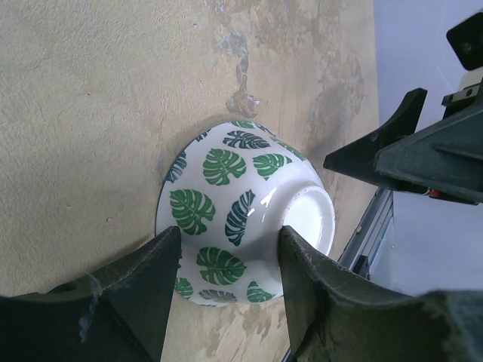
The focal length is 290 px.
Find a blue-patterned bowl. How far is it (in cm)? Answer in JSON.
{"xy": [238, 184], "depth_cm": 14.3}
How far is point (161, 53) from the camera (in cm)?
15.1
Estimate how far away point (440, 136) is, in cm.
17.5
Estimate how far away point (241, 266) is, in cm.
14.0
